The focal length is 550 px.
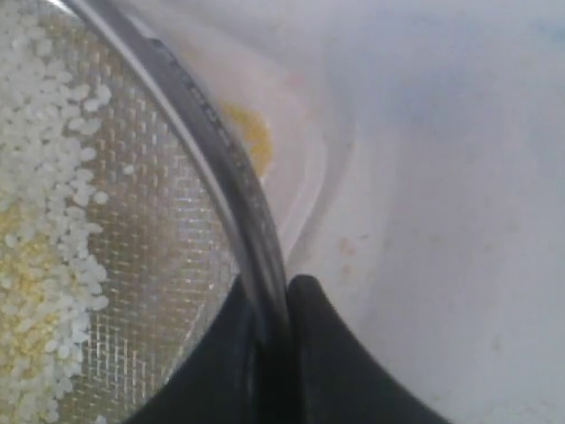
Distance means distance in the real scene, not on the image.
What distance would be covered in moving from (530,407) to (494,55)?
12.0cm

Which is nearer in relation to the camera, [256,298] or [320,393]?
[320,393]

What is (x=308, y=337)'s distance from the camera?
9.0 cm

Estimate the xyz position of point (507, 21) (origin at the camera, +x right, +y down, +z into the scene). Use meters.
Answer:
(0.067, -0.057, 0.166)

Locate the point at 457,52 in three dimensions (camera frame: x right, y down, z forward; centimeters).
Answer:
(5.3, -4.9, 16.9)

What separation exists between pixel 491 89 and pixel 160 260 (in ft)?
0.368

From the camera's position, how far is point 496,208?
182mm

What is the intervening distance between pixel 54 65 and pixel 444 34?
0.367ft

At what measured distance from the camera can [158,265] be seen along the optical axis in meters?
0.137

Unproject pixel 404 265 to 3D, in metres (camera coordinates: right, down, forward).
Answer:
(0.041, 0.018, 0.188)

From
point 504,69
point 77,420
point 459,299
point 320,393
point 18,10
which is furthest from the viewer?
point 459,299

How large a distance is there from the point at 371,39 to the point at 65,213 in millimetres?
102

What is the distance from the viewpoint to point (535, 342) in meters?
0.193

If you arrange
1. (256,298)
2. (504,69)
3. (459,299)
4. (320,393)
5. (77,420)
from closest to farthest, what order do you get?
(320,393)
(256,298)
(77,420)
(504,69)
(459,299)

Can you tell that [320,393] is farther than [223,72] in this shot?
No

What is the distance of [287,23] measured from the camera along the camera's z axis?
166 millimetres

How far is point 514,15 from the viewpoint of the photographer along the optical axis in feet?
0.542

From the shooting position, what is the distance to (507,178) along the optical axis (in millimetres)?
179

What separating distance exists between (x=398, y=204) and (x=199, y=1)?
0.295 ft

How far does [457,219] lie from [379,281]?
0.033m

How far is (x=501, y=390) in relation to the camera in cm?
19.9

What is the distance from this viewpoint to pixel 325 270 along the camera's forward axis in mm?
189

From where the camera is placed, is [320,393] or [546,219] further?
[546,219]
